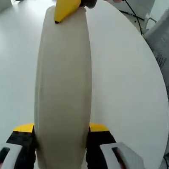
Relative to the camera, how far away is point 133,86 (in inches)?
6.66

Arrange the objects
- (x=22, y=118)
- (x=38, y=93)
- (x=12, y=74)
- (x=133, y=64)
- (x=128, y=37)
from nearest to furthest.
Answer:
(x=38, y=93) < (x=22, y=118) < (x=12, y=74) < (x=133, y=64) < (x=128, y=37)

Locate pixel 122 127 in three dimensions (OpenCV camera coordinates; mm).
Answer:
(74, 76, 141)

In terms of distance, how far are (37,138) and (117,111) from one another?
0.431 feet

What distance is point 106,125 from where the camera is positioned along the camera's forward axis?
13.8 cm

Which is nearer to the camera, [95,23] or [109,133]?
[109,133]

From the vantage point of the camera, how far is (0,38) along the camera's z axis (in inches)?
6.70

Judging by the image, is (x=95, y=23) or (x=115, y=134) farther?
(x=95, y=23)

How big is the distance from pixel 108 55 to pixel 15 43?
233 mm

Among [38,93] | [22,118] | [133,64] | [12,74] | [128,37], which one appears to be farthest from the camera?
[128,37]

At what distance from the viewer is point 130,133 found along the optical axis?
13.8 centimetres

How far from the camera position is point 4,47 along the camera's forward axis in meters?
0.160

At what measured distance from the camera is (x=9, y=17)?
21.9cm

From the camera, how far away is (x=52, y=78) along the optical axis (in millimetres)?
74

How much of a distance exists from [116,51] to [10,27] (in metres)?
0.361

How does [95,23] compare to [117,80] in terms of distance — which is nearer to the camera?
[117,80]

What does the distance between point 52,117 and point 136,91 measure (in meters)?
0.169

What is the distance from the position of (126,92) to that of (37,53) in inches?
7.79

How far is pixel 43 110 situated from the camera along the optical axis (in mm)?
71

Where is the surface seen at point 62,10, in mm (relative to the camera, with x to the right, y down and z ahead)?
(-19, -82, 73)

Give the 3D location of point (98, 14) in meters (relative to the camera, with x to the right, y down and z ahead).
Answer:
(0.065, -0.246, 0.249)

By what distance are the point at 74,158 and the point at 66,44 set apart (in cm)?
11.6

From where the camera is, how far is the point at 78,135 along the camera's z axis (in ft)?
0.246
